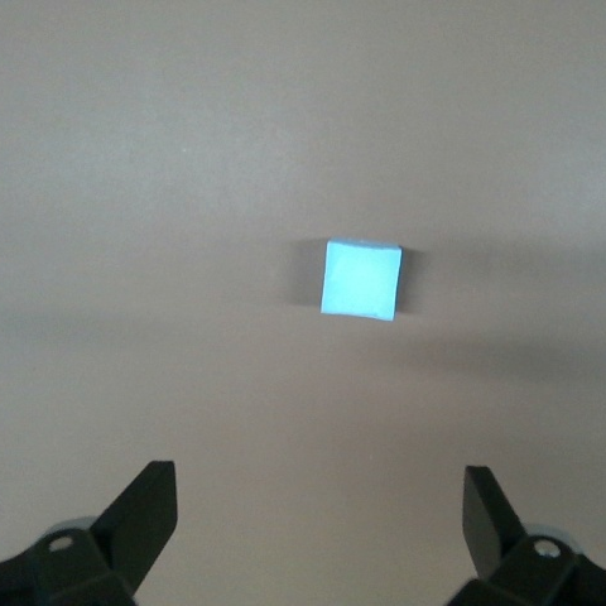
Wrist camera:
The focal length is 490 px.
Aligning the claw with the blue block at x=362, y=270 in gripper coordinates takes 1.9 centimetres right and 7.2 centimetres up.
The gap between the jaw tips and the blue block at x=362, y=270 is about 25.2 centimetres.
